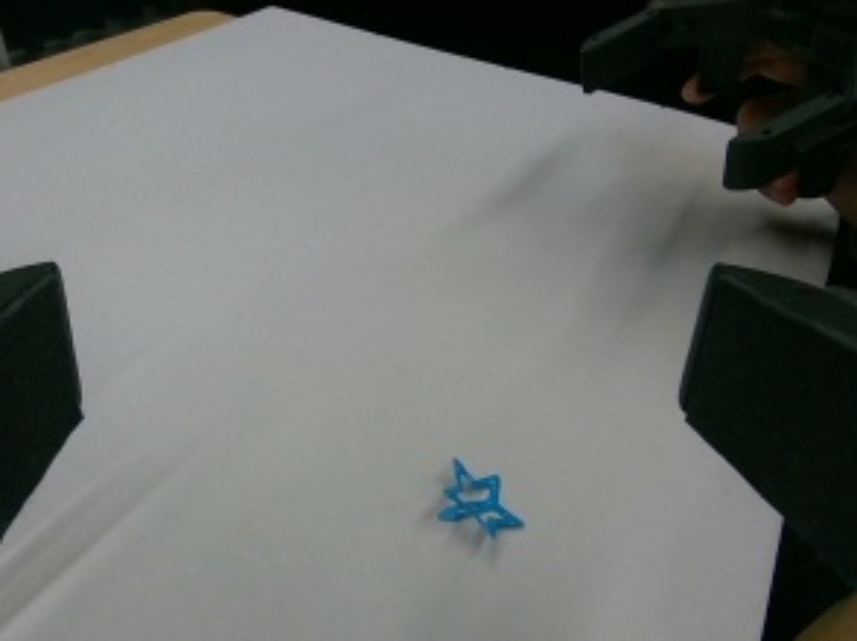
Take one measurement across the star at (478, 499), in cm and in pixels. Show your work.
Actual span ~ 2.4 cm
Edge pixels: (447, 488), (512, 511)
Span in the image = sqrt((512 - 447)**2 + (511 - 488)**2) = 69 px
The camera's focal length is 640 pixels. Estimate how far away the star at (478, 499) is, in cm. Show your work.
Depth = focal length * actual span / span in the image = 640 * 2.4 / 69 = 22.3 cm
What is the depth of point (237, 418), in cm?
24.8
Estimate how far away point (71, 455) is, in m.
0.23
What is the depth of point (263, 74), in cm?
50.5
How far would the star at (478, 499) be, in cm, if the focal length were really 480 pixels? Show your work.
Depth = focal length * actual span / span in the image = 480 * 2.4 / 69 = 16.7 cm
